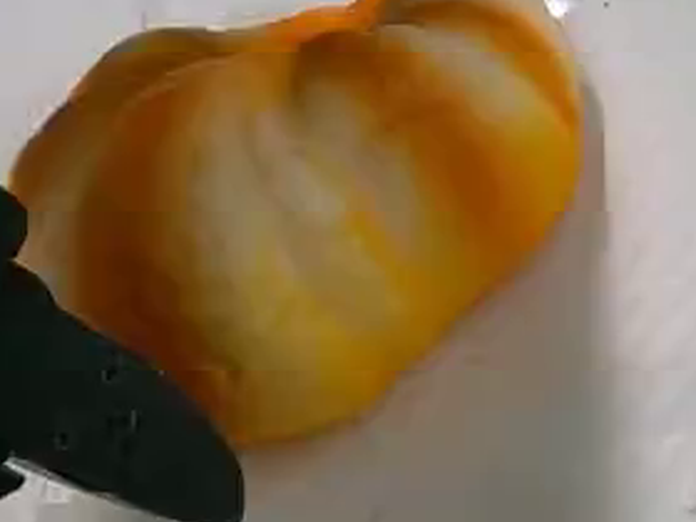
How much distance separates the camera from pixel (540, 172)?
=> Approximately 6 inches.
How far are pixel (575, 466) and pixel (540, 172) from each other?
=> Just about 2 inches.
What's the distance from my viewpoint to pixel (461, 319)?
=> That's 7 inches.
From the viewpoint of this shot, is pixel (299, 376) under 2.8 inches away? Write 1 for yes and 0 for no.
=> 0
